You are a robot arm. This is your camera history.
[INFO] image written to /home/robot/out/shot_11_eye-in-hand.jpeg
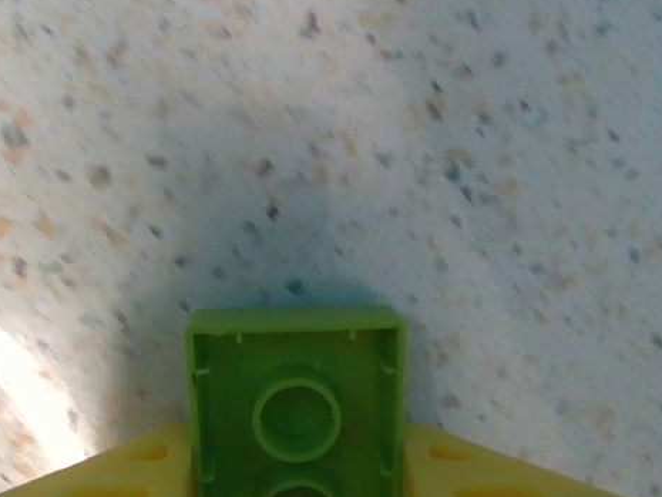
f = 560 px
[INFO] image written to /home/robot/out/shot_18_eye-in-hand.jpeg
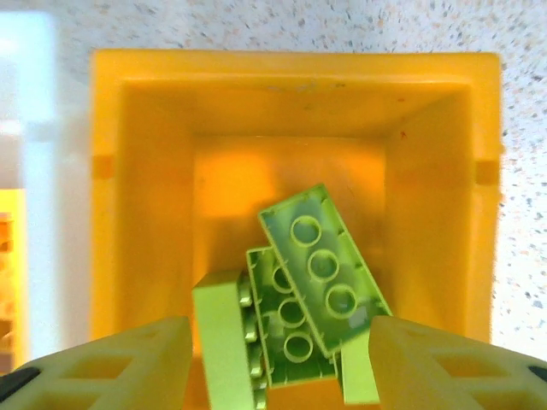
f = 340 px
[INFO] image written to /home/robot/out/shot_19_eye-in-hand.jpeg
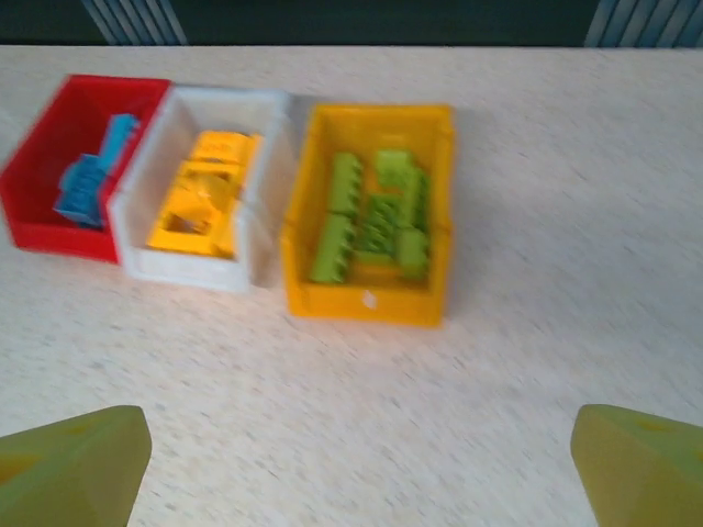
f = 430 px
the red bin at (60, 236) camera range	38.9 cm
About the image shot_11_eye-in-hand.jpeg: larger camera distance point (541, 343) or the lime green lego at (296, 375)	point (541, 343)
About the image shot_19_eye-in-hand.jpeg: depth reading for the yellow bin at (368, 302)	32.7 cm
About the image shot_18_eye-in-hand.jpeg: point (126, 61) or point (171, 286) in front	point (126, 61)
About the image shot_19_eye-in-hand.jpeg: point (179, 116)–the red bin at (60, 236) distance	15.5 cm
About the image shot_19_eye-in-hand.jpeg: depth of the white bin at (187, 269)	35.8 cm
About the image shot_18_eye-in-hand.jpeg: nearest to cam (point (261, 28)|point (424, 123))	point (424, 123)
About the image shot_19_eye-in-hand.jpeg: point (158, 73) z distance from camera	54.8 cm
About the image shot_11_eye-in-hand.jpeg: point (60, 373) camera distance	8.9 cm
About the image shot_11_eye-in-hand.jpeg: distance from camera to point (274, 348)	8.3 cm
